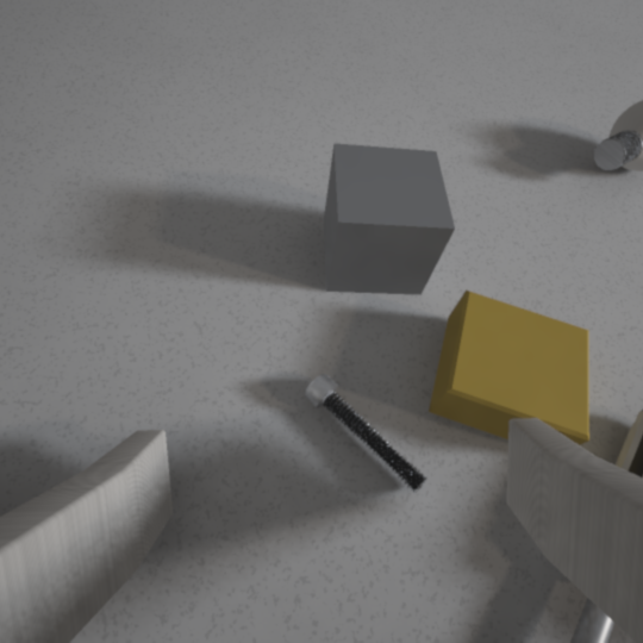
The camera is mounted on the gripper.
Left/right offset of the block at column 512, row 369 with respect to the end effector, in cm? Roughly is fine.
5 cm to the right
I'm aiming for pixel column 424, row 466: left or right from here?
Right
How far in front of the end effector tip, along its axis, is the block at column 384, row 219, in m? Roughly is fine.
0.03 m
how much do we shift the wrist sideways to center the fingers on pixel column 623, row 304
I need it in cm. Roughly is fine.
11 cm to the right
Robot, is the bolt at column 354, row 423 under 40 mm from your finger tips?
Yes
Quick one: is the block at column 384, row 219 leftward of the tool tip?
No
